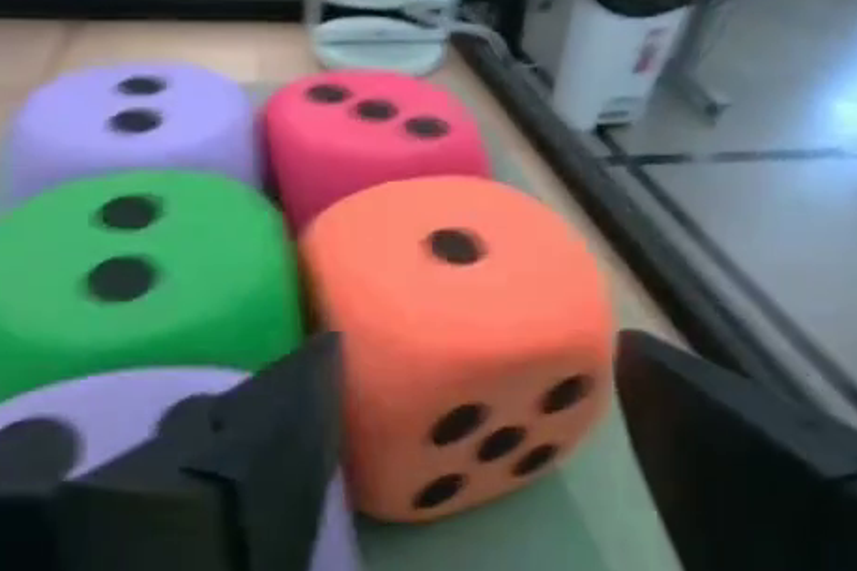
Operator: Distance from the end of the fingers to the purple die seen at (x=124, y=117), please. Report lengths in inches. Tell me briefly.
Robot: 6.2 in.
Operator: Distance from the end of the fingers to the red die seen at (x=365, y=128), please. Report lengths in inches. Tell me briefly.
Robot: 5.0 in, roughly.
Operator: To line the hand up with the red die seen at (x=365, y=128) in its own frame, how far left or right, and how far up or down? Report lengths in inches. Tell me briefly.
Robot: The gripper should go 1.2 in left and 0.9 in up.
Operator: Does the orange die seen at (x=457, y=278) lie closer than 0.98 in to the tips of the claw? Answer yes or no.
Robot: no
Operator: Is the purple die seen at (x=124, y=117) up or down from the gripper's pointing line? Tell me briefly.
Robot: Move up.
